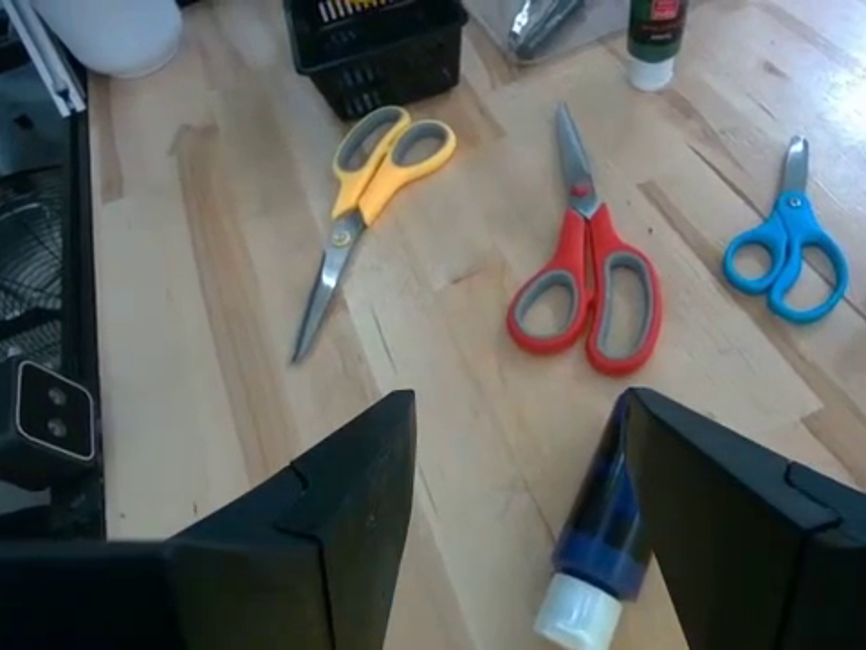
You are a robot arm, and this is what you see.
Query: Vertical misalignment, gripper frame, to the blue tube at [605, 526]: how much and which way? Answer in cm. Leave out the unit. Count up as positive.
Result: -8.8
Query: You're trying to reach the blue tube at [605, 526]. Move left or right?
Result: right
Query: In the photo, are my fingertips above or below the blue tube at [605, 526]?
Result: Above.
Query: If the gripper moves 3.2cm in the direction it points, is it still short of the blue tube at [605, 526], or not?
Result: Yes.
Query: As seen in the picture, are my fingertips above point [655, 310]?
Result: No.
